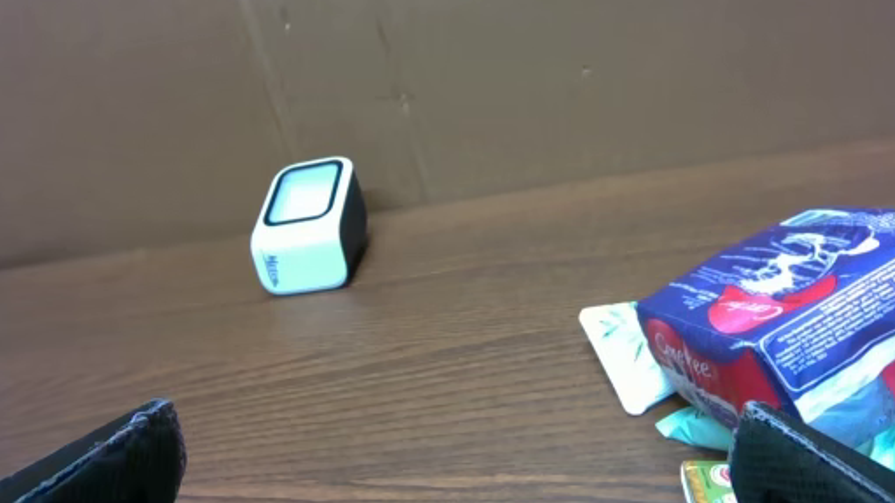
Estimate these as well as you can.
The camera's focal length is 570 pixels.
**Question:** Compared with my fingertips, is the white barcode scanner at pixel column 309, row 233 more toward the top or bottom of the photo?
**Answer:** top

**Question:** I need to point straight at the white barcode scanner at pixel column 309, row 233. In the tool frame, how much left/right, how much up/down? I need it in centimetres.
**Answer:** 13.4cm to the left, 15.1cm down

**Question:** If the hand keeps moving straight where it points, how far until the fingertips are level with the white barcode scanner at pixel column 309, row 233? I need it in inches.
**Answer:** 15.4in

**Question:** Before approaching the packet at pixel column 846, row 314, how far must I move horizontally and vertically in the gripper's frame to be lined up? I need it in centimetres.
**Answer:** 13.7cm to the right, 4.0cm down

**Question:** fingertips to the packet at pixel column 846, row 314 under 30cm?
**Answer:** yes

